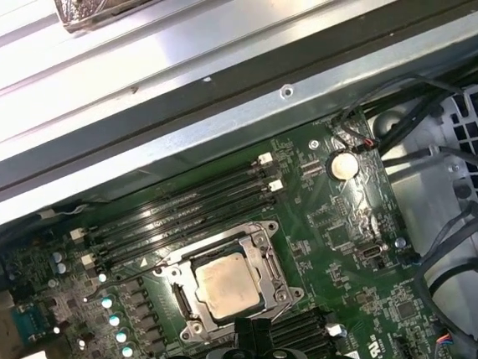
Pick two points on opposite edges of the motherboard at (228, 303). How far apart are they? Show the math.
Actual size ≈ 28.5 cm
Opposite edges: (63, 355), (411, 247)
Size in the image = √((411 − 63)² + (355 − 247)²) = 364 px
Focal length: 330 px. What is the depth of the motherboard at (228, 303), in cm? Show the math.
Depth = focal length × actual size / size in the image = 330 × 28.5 / 364 = 25.8 cm
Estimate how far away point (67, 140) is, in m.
0.10
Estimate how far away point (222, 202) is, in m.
0.25
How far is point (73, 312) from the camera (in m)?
0.26
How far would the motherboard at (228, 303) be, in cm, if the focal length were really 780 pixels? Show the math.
Depth = focal length × actual size / size in the image = 780 × 28.5 / 364 = 61.1 cm
